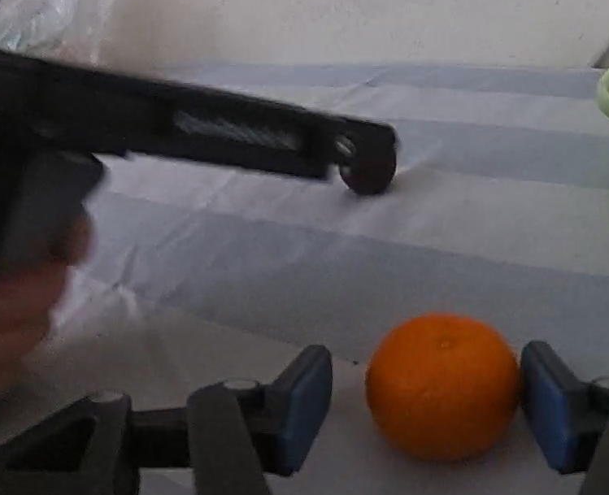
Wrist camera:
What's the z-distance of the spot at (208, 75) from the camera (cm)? 52.7
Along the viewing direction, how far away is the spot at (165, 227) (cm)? 28.6
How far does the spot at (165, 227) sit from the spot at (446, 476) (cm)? 18.9
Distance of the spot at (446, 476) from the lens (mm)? 140
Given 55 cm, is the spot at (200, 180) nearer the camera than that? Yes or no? yes
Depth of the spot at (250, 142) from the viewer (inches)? 6.8
